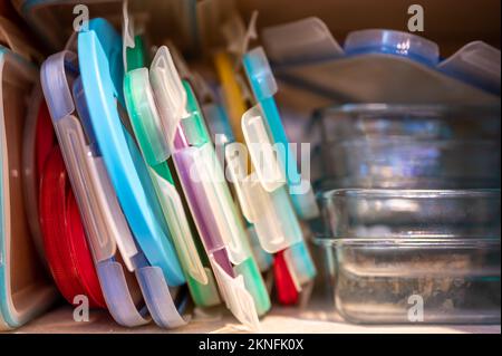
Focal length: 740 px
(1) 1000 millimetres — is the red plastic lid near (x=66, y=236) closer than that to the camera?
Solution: yes
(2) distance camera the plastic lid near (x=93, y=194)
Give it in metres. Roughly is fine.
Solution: about 0.41 metres
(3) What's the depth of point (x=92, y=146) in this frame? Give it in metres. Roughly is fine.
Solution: about 0.41 metres
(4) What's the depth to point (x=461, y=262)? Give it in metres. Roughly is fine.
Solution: about 0.46 metres
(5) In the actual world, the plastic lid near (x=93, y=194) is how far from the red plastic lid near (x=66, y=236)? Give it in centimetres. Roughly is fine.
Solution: about 3 centimetres
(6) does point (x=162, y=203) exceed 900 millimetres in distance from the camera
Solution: no
